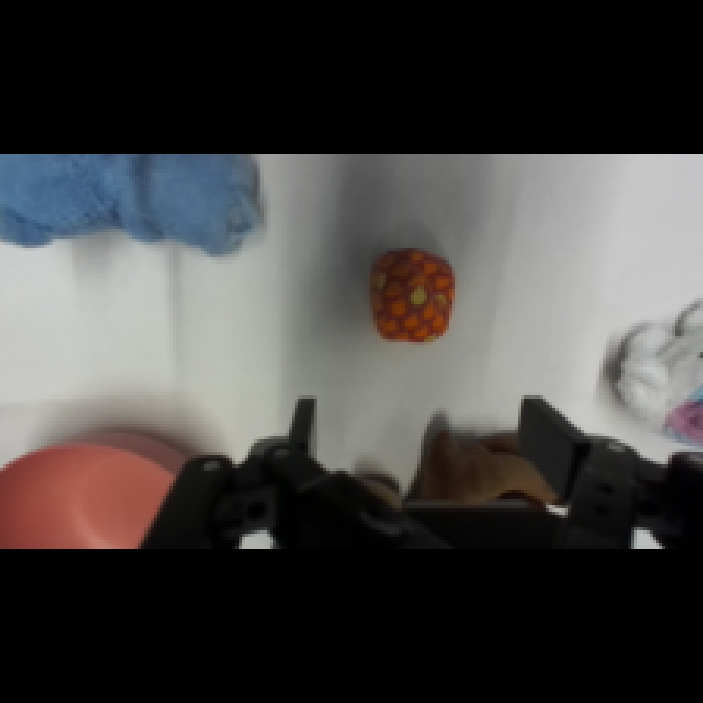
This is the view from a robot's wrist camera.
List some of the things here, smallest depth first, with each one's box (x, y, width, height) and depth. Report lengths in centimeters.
- blue plush toy: [0, 154, 260, 103]; 23.3 cm
- orange patterned ball: [373, 251, 82, 91]; 24.4 cm
- brown plush toy: [411, 433, 148, 72]; 28.9 cm
- white plush toy: [618, 301, 85, 145]; 30.1 cm
- pink bowl: [0, 443, 173, 106]; 32.2 cm

